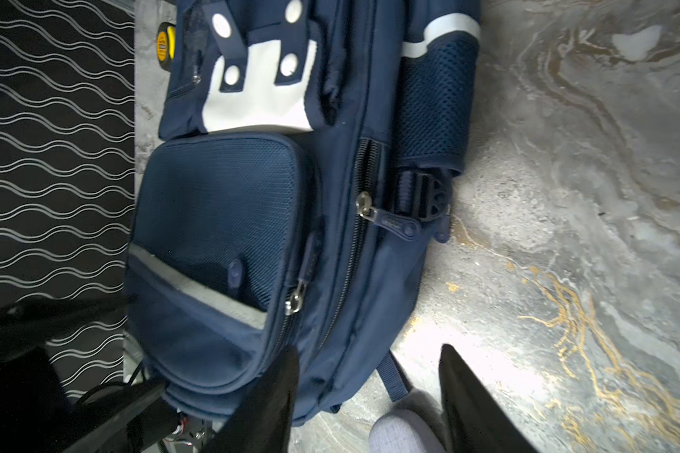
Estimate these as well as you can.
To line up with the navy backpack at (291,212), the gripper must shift left.
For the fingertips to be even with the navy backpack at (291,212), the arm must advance 0.08 m.
